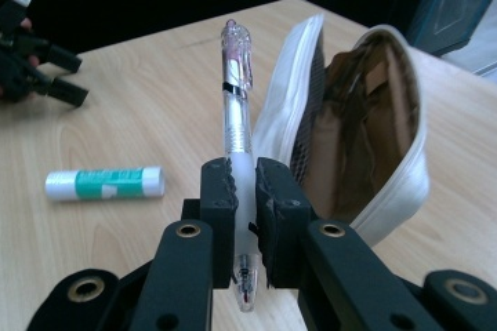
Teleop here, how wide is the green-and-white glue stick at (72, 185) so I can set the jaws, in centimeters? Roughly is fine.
2 cm
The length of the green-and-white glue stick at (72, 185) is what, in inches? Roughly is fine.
4 in
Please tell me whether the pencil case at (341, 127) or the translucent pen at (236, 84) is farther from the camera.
The pencil case
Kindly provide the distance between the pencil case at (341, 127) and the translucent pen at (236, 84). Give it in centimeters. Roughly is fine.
17 cm
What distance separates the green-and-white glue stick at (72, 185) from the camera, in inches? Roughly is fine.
10 in
